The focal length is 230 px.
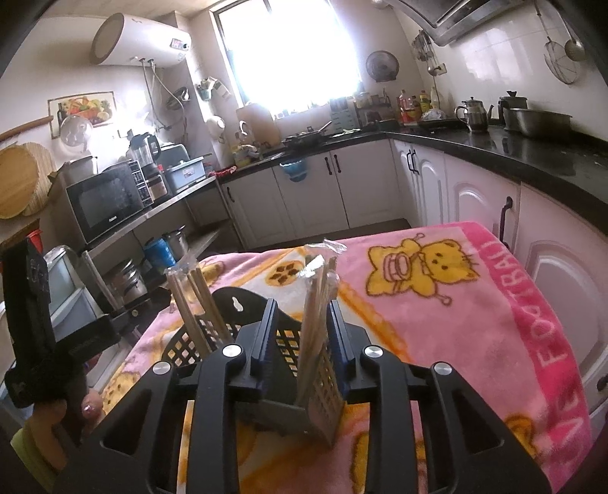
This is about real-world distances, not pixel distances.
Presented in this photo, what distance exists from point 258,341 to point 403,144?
1.286 m

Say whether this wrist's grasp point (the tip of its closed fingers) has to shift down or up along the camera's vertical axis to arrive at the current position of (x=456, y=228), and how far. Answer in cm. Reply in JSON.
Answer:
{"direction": "up", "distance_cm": 8.5}

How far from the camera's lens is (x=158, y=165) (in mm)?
1101

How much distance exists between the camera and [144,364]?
0.351 meters

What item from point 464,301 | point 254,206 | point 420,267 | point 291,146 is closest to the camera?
point 464,301

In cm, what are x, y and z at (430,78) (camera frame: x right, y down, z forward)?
(100.8, -134.7, 125.1)

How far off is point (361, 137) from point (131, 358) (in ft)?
5.173

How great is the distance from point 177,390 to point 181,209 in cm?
192.0

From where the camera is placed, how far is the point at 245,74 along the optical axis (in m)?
1.743

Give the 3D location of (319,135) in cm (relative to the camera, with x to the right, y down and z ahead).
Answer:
(12.0, -79.0, 148.3)

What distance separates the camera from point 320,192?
5.188 feet

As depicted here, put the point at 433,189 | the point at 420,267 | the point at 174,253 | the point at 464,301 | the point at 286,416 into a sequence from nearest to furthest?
the point at 286,416
the point at 464,301
the point at 420,267
the point at 433,189
the point at 174,253

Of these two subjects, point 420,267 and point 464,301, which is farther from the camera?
point 420,267

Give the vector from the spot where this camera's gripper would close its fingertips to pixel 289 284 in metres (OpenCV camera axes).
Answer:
(-0.026, 0.033, 0.336)

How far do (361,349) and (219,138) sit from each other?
2.186 metres

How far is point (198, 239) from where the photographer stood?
1.494 meters

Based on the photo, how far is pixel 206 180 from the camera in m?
1.456

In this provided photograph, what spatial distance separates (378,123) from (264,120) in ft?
3.249

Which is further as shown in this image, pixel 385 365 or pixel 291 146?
pixel 291 146

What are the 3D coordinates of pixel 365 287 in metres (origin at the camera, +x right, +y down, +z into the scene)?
(0.109, 0.065, 0.391)

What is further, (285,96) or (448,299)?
(285,96)

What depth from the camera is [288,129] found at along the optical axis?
1.899 meters

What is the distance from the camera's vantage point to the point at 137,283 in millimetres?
839

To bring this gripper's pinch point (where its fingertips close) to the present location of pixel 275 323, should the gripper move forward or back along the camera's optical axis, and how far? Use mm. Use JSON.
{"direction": "back", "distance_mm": 24}

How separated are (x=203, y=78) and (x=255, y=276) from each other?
215.5 cm

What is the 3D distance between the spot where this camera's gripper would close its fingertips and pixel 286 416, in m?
0.106

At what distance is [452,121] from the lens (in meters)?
0.798
